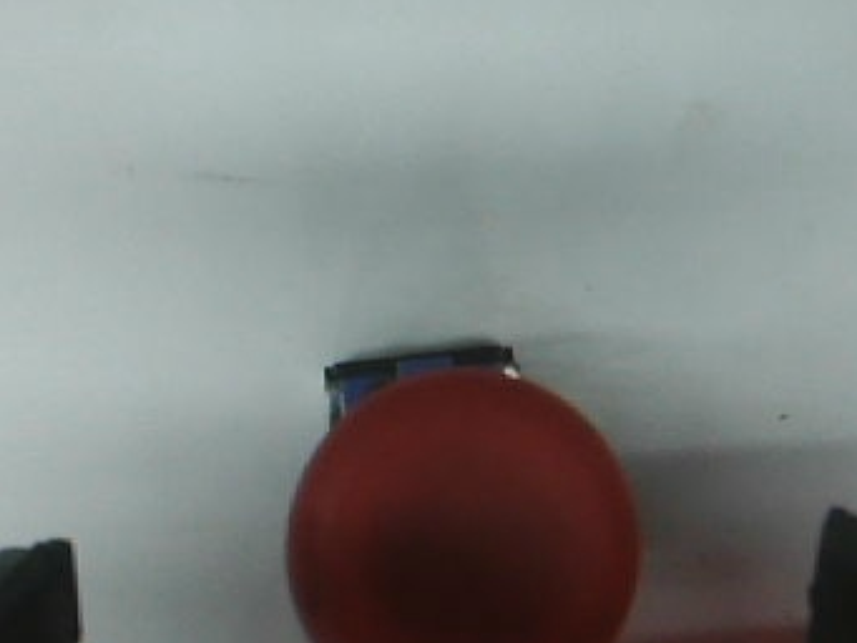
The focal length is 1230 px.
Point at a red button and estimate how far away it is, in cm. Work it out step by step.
Position in the image: (466, 541)
Endpoints: (290, 546), (637, 546)
Span in the image = 637 - 290 = 347 px
Physical span ≈ 3.9 cm
Distance = focal length × physical span / span in the image = 1230 × 3.9 / 347 = 13.8 cm
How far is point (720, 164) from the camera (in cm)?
21.3
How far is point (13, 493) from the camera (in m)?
0.204
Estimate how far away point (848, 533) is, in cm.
10.9
